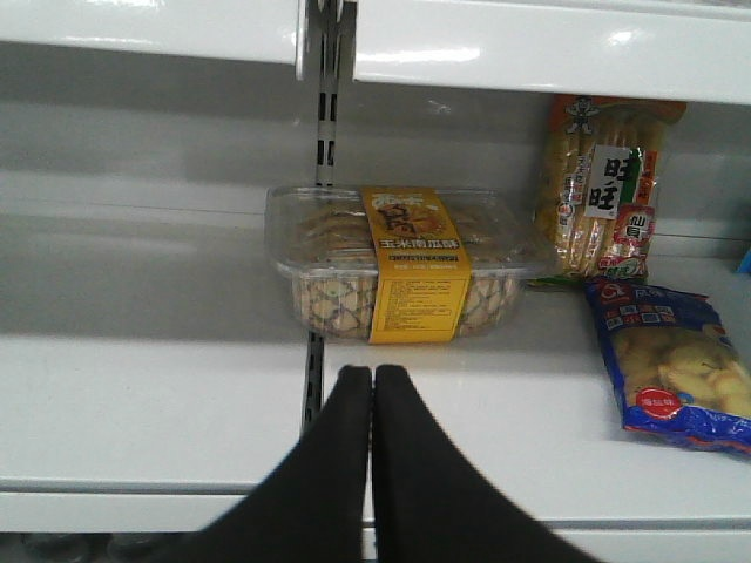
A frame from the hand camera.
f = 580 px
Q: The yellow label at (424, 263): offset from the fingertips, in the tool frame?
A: Right 40 mm, then down 89 mm, then forward 315 mm.
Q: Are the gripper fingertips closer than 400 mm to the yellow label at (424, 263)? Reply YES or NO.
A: YES.
